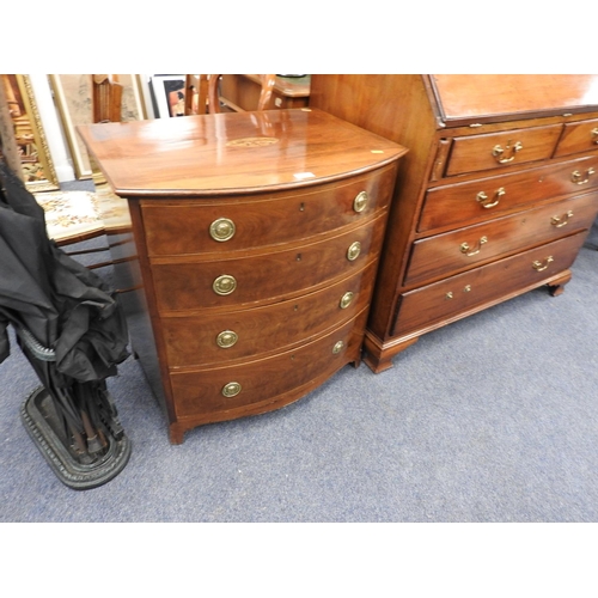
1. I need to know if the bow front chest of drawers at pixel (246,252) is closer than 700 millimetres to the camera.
no
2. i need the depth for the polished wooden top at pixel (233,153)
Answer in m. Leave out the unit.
1.408
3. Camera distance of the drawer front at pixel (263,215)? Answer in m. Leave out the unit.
1.308
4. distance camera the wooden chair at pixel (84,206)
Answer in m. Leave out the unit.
2.022
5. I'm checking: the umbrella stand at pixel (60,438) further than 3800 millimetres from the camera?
no
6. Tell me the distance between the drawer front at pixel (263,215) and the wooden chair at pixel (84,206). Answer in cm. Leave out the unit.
101.5
